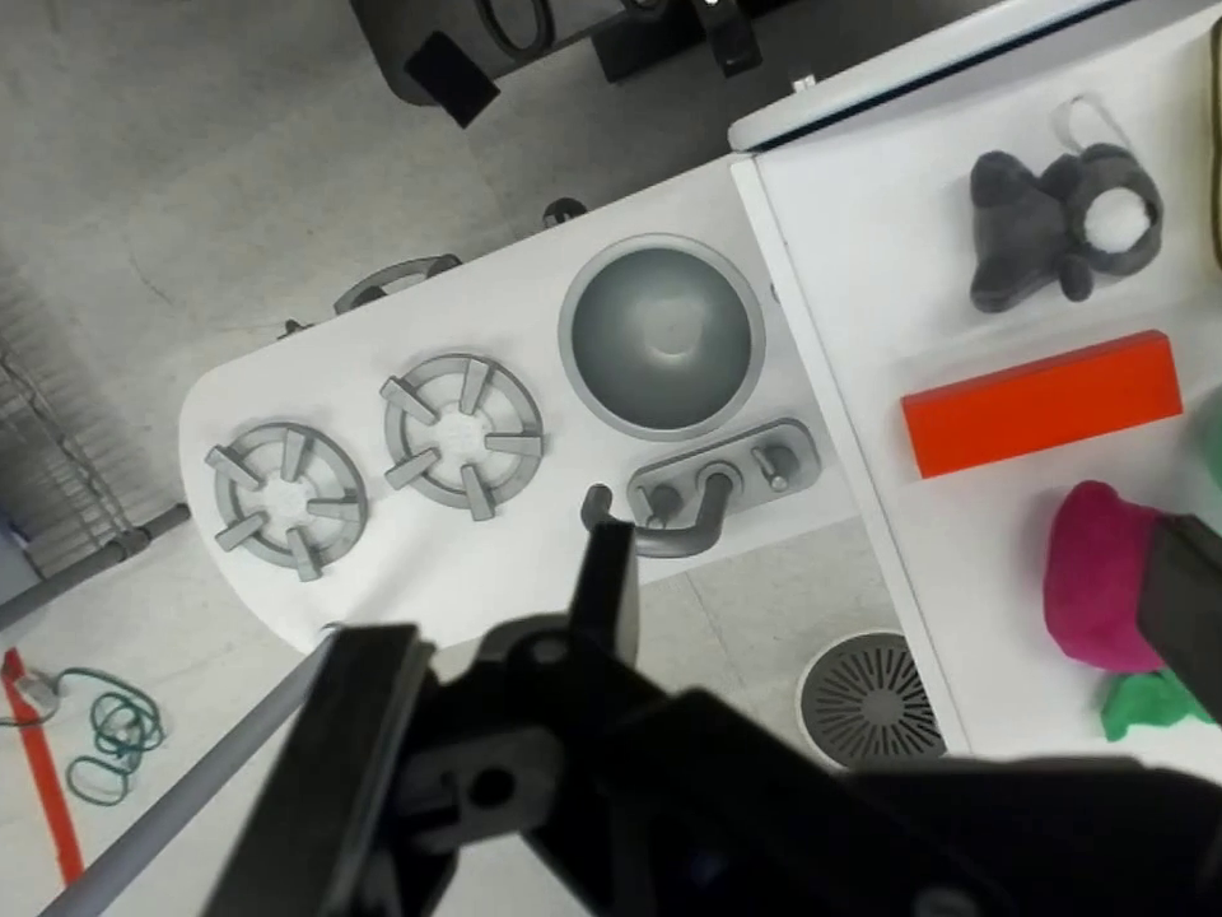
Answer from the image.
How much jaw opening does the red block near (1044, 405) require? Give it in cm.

Approx. 3.1 cm.

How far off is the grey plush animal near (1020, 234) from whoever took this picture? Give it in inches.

Approx. 11.6 in.

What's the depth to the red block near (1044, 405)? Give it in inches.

Approx. 12.8 in.

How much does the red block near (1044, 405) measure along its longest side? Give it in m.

Approx. 0.091 m.

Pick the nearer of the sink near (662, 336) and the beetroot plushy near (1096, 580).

The beetroot plushy.

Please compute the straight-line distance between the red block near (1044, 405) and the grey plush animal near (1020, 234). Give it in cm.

Approx. 6.4 cm.

